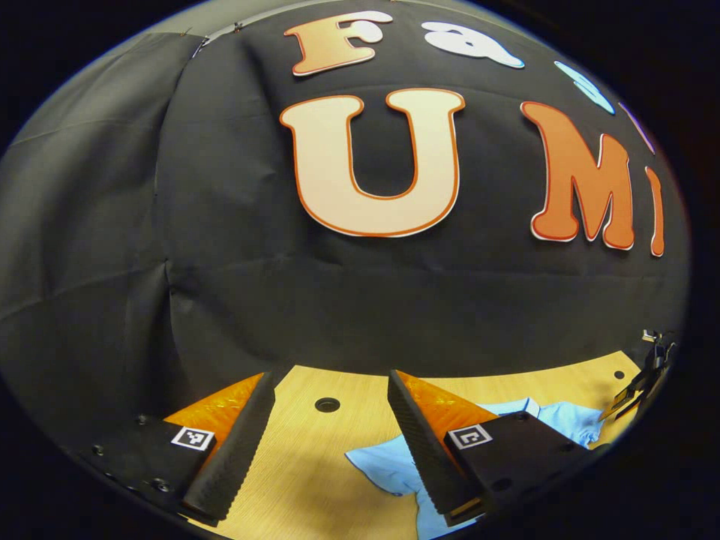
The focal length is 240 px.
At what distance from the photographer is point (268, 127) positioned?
421 mm

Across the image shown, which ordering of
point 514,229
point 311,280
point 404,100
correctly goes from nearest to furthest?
point 404,100, point 514,229, point 311,280

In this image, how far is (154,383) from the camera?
0.33 meters

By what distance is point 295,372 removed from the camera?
1.806ft

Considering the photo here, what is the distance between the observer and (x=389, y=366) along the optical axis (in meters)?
0.53

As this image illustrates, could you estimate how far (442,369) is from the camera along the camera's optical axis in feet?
1.68

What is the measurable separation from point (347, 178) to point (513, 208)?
0.30 meters

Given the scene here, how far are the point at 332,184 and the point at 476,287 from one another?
13.68 inches

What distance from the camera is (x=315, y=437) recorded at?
335 millimetres

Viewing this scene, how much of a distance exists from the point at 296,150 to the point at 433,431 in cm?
48.6

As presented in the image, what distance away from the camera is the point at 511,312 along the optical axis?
43.2 centimetres

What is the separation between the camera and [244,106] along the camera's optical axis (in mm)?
400

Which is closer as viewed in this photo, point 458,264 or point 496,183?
point 496,183

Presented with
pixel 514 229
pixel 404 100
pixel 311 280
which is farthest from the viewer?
pixel 311 280

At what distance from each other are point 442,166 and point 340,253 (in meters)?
0.27

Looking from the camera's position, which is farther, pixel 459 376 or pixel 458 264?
pixel 459 376

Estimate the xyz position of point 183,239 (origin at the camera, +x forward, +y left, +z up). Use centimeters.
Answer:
(40.9, 37.4, 7.8)

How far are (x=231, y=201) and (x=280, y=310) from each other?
0.30 meters

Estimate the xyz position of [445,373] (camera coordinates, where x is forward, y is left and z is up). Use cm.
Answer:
(51.4, -21.8, -28.3)

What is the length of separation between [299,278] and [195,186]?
33.3cm

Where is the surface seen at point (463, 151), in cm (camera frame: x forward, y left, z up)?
(33.7, -18.2, 22.7)

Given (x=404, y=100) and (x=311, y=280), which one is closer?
(x=404, y=100)

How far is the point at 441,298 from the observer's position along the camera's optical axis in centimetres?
45.1
